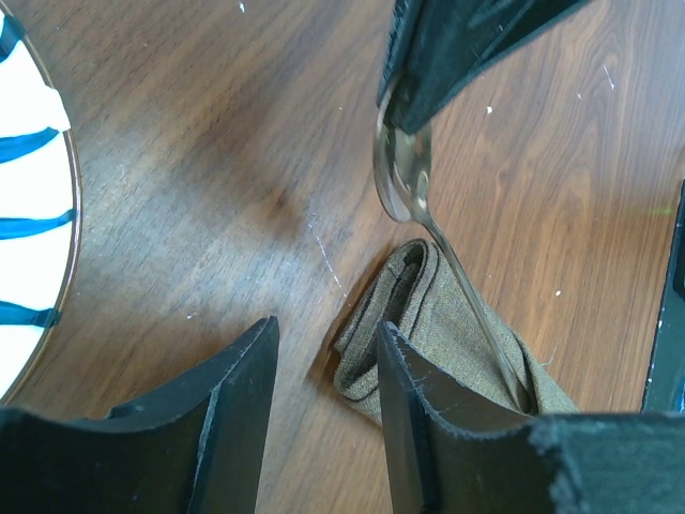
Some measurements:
Depth of the surface at (314, 184) from the viewer?

20 cm

Find the distance between the surface at (592, 307) and the camera.

33 cm

How far does the surface at (444, 350) lie from the point of view of this shot?

20 cm

Who is nearer to the camera, the surface at (49, 63) or the surface at (367, 429)?

the surface at (49, 63)

What's the range from the camera to the surface at (77, 216)?

13 cm

